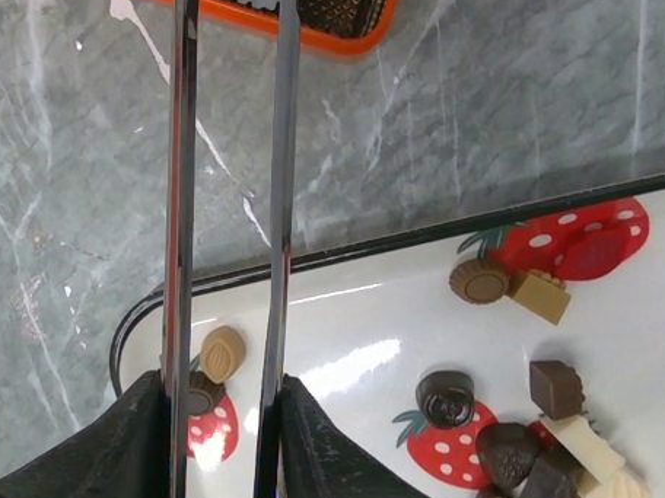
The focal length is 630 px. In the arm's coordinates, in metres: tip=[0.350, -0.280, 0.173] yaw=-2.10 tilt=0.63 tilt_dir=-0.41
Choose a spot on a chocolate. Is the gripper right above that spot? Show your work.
Chocolate: pixel (445, 389)
Where the gripper would land: (267, 271)
Offset right in the image ≈ 0.084 m
Offset up in the image ≈ -0.055 m
Image right, in the arm's axes = (cos(yaw), sin(yaw)) = (cos(-2.10), sin(-2.10)) = (-0.505, -0.863)
Image up, in the arm's axes = (-sin(yaw), cos(yaw)) = (0.863, -0.505)
Move = offset right × image right + offset up × image up = 0.084 × (-0.505, -0.863) + (-0.055) × (0.863, -0.505) = (-0.090, -0.045) m
Goal = tip + move = (0.350, -0.280) + (-0.090, -0.045) = (0.260, -0.325) m
Distance to move = √((-0.090)² + (-0.045)²) = 0.101 m
Lined up (within 0.02 m)? 0.101 ≥ 0.02, so no
